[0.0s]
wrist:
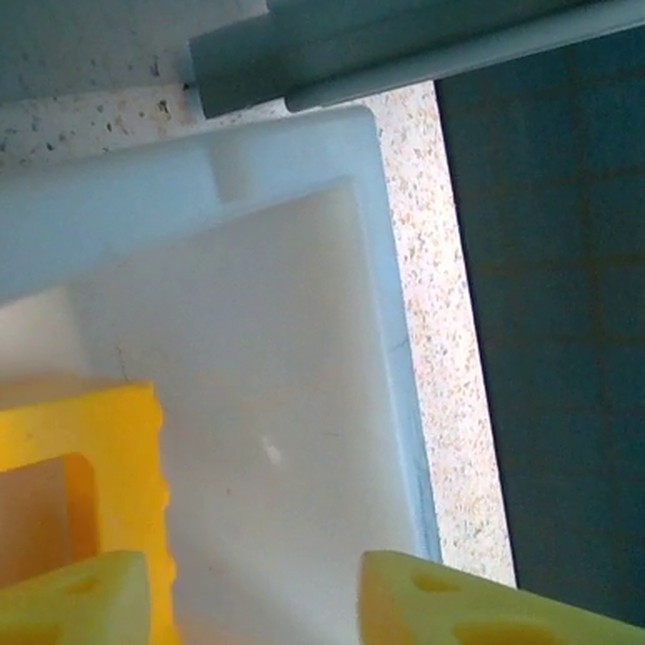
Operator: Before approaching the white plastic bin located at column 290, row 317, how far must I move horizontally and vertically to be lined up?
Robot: Right by 0.6 cm, then up by 2.8 cm
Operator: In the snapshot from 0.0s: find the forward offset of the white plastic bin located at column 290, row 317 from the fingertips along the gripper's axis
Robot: 2.9 cm
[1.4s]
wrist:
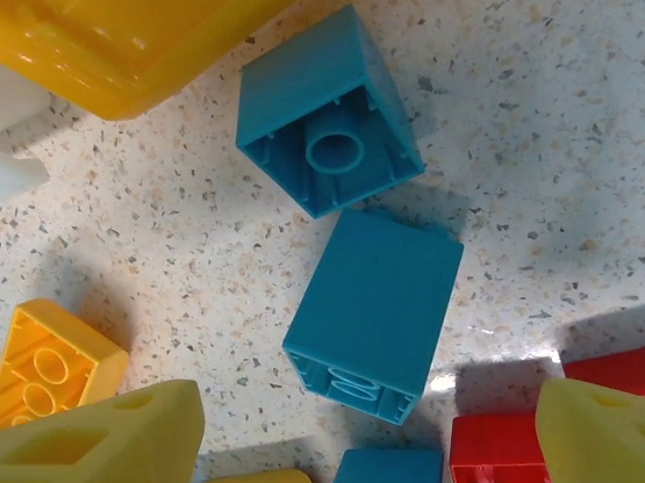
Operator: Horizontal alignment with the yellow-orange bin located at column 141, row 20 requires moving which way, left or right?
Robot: Left
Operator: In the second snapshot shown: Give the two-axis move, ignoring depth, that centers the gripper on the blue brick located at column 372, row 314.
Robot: Right by 0.1 cm, then up by 1.1 cm
